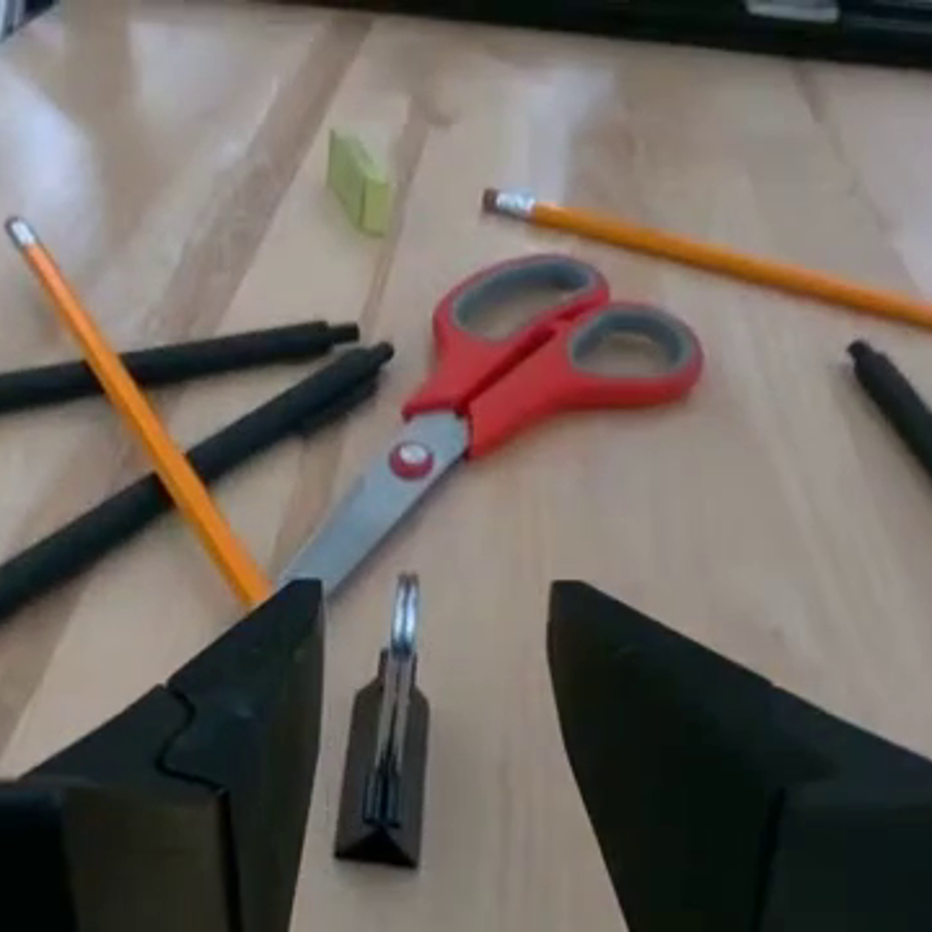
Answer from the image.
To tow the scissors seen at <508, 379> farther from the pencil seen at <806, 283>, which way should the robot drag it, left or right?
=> left
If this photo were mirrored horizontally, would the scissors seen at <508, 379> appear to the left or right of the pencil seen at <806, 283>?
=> right
